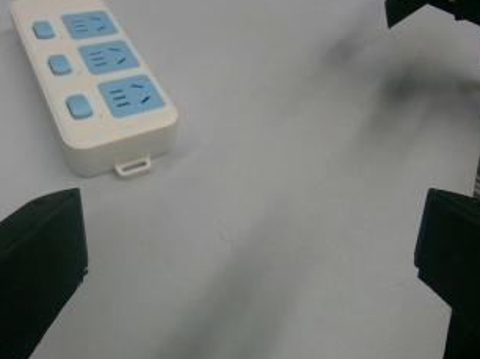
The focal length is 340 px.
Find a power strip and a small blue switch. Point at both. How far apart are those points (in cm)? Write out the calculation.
Power strip: at (115, 113), depth: about 20.4 cm
Small blue switch: at (77, 102), depth: about 20.2 cm
Difference in the image plane: about 2.3 cm
Depth difference = 20.4 - 20.2 = 0.2 cm
Straight-line distance = sqrt(difference in the image plane^2 + depth difference^2) = sqrt(2.3^2 + 0.2^2) = 2.3 cm
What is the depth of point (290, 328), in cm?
17.7
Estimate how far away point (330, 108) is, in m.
0.29
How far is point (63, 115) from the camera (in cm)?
19.8
